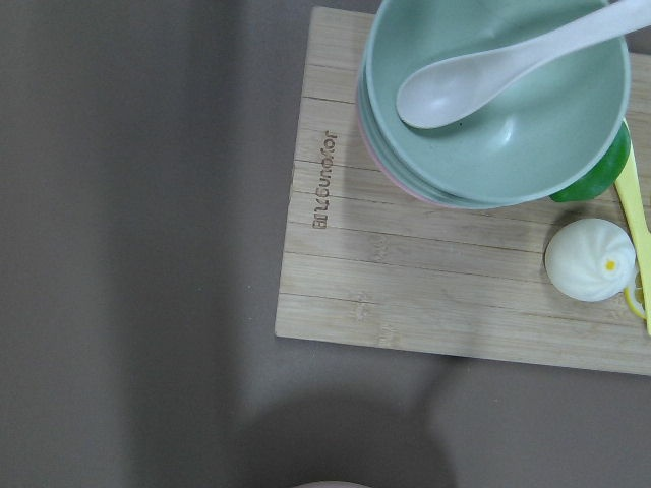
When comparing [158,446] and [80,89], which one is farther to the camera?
[158,446]

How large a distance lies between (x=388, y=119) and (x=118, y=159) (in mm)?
207

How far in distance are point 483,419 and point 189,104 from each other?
1.094 feet

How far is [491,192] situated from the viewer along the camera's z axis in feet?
0.81

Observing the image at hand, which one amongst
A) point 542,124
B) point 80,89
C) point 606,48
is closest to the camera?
point 606,48

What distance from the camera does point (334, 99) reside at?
33.4 cm

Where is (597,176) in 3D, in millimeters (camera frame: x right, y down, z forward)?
(173, -42, 300)

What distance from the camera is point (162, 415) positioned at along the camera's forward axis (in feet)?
1.20

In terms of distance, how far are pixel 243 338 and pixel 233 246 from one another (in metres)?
0.07

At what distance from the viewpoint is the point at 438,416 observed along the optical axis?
1.227 ft

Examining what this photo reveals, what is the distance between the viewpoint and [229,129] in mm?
349

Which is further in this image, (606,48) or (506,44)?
(506,44)

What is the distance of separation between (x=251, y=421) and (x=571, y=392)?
0.26m

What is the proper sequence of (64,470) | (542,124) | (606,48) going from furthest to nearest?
(64,470), (542,124), (606,48)

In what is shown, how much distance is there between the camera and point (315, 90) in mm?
333

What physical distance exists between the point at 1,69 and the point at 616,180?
1.486ft

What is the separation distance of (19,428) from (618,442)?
0.48 meters

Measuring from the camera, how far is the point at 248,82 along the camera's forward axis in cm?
34.6

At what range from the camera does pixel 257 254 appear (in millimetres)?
358

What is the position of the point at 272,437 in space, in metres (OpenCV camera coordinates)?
(-0.043, 0.154, 0.371)

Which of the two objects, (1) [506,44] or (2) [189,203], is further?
(2) [189,203]

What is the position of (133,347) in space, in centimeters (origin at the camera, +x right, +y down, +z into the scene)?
(-14.8, 8.0, 36.0)

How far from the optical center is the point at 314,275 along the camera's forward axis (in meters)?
0.34
